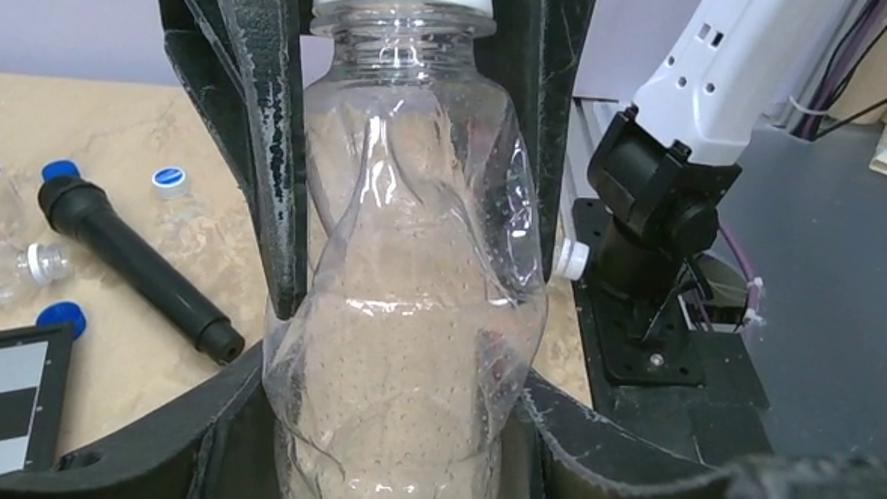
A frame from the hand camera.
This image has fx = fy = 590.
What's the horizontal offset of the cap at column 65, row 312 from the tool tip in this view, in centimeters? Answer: left 24.6 cm
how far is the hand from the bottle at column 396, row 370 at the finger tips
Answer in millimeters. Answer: 62 mm
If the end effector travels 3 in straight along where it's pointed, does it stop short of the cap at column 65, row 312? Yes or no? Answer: yes
